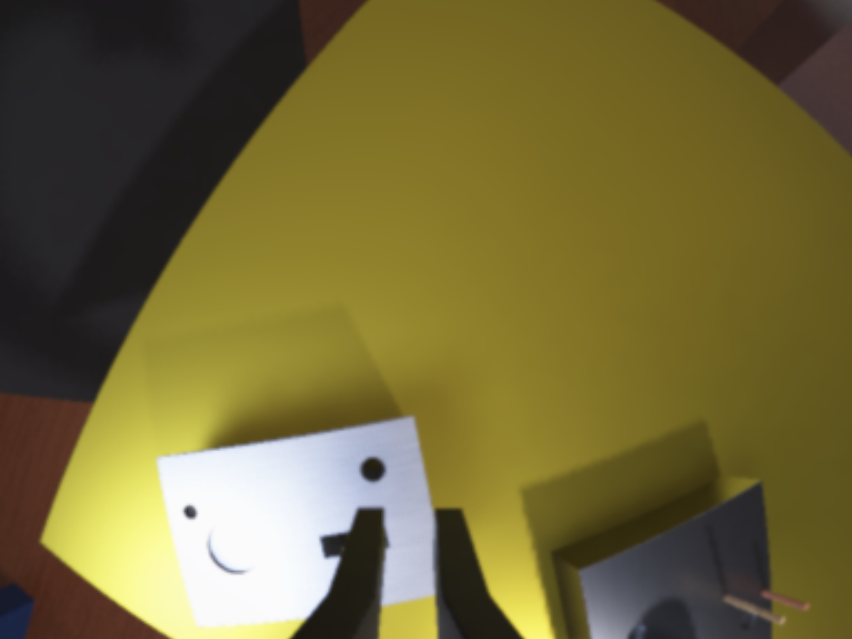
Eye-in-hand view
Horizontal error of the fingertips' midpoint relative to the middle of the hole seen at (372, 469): 0.8 cm
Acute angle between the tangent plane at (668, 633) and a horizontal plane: 0 deg
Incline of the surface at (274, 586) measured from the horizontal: 0 deg
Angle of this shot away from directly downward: 14 deg
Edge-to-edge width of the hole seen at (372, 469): 1.5 cm
